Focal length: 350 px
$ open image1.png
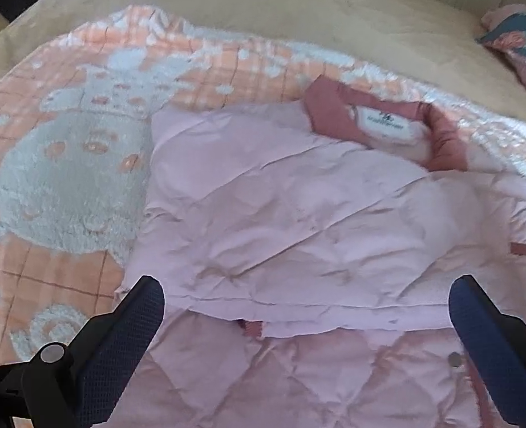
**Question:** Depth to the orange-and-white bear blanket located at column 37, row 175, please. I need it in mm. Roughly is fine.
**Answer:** 314 millimeters.

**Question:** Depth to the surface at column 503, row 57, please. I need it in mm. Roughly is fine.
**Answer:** 993 millimeters.

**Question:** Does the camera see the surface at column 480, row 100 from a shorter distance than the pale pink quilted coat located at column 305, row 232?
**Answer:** No.

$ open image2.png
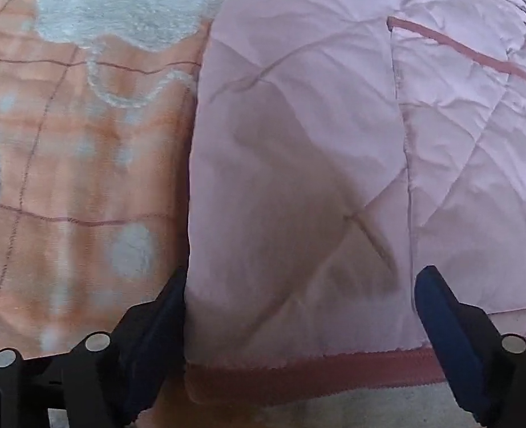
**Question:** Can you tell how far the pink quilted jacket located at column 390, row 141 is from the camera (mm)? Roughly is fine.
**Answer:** 142 millimeters.

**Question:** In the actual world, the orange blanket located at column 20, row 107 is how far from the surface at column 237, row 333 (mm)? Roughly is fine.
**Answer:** 147 millimeters.

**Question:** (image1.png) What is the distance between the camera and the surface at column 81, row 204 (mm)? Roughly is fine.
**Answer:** 310 millimeters.

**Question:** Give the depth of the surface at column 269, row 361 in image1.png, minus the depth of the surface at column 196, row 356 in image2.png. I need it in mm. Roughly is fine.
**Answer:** 137 millimeters.

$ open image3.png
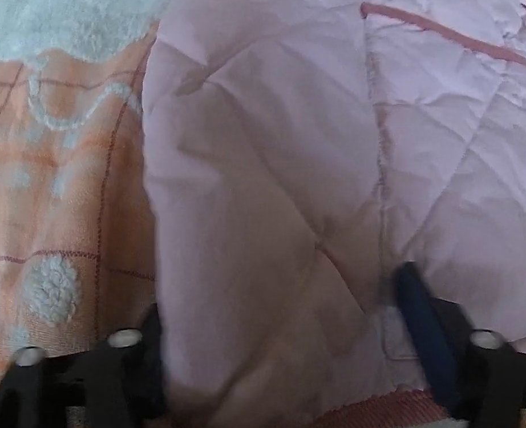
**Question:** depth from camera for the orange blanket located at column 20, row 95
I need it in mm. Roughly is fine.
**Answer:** 130 millimeters.

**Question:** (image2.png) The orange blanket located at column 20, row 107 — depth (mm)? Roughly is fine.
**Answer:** 138 millimeters.

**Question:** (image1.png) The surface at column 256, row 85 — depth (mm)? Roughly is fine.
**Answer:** 478 millimeters.

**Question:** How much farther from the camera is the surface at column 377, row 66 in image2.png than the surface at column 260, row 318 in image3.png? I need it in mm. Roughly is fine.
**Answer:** 64 millimeters.

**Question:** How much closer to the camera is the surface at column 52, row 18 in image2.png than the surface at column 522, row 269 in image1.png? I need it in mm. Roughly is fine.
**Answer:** 117 millimeters.

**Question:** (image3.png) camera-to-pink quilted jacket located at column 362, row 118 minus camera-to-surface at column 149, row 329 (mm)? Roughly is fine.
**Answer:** 36 millimeters.

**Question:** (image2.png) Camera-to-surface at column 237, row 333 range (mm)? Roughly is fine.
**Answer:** 100 millimeters.

